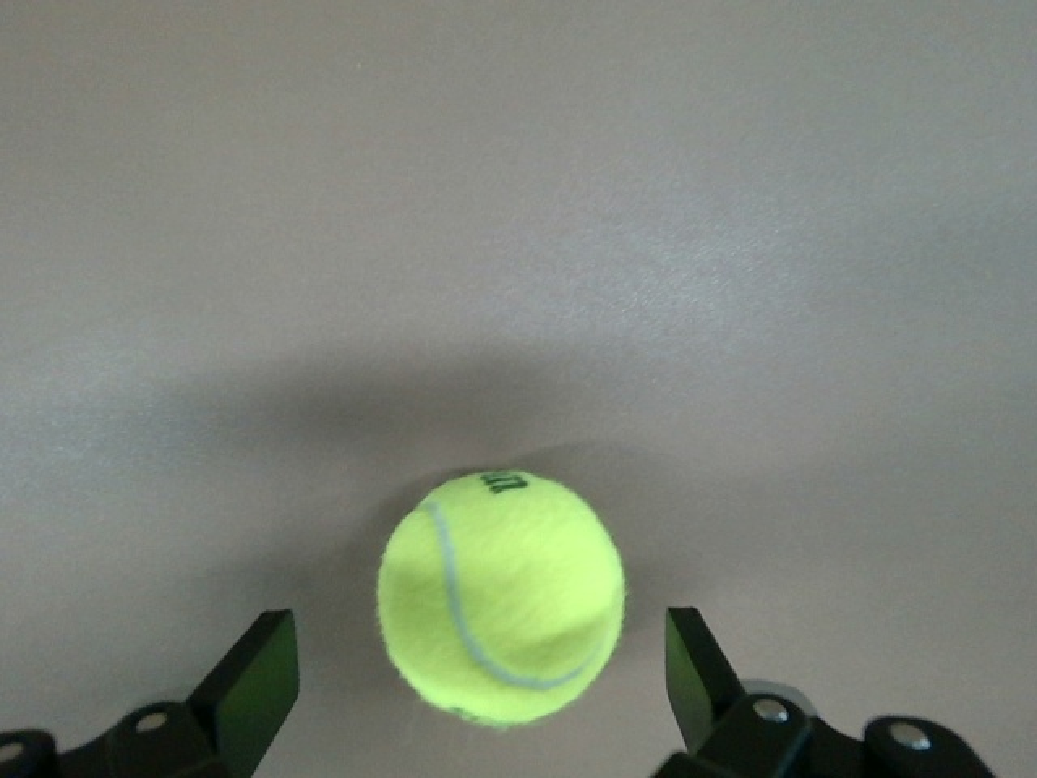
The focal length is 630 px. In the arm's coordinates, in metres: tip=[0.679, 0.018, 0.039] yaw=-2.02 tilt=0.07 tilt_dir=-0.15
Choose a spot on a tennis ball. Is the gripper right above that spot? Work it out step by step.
Tennis ball: at (503, 590)
Where the gripper would land: (481, 619)
Offset right in the image ≈ 0.006 m
Offset up in the image ≈ 0.014 m
Image right, in the arm's axes = (cos(yaw), sin(yaw)) = (cos(-2.02), sin(-2.02)) = (-0.434, -0.901)
Image up, in the arm's axes = (-sin(yaw), cos(yaw)) = (0.901, -0.434)
Move = offset right × image right + offset up × image up = 0.006 × (-0.434, -0.901) + 0.014 × (0.901, -0.434) = (0.010, -0.011) m
Target = tip + move = (0.679, 0.018) + (0.010, -0.011) = (0.689, 0.007) m
Length of the move = √(0.010² + (-0.011)²) = 0.015 m
Lined up (within 0.02 m)? 0.015 < 0.02, so yes
